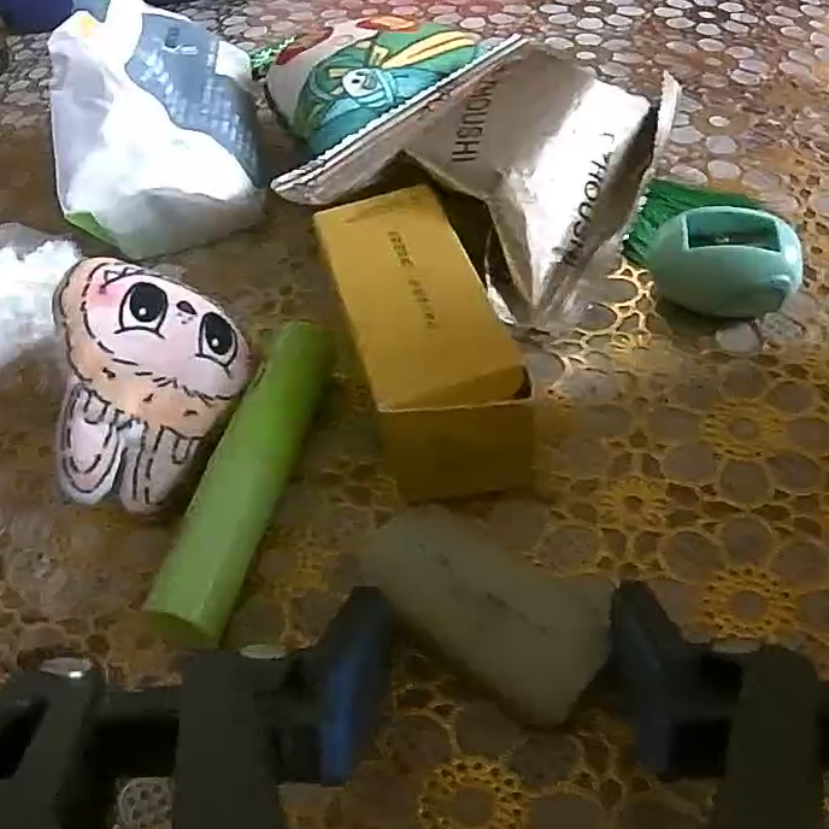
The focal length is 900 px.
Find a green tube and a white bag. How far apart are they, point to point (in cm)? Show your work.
Green tube: at (242, 482), depth: about 18.1 cm
White bag: at (151, 133), depth: about 23.0 cm
Gap across the image: about 10.0 cm
Depth gap = 23.0 - 18.1 = 4.9 cm
Total distance = sqrt(gap across the image^2 + depth gap^2) = sqrt(10.0^2 + 4.9^2) = 11.1 cm
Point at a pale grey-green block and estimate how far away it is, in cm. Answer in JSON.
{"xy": [494, 616], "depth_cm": 15.8}
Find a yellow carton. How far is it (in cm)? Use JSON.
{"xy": [422, 339], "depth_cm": 18.3}
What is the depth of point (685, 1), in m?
0.364
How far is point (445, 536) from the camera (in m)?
0.171
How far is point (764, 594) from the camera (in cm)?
17.3
